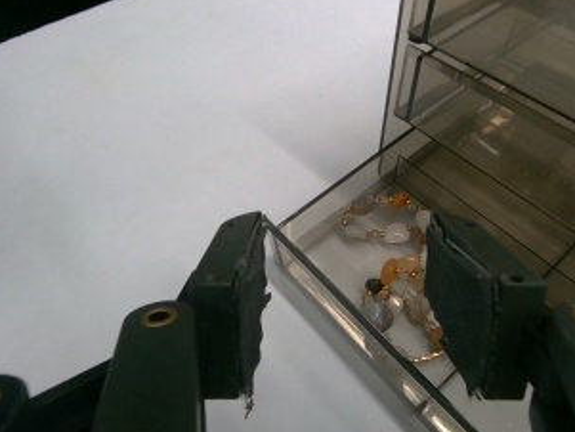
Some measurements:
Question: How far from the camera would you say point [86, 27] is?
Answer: Around 0.298 metres.

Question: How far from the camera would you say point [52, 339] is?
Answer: Around 0.163 metres.

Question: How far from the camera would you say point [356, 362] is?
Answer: Around 0.147 metres.

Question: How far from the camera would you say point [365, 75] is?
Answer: Around 0.244 metres.

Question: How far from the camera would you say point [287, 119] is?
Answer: Around 0.226 metres.

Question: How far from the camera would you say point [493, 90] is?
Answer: Around 0.124 metres.

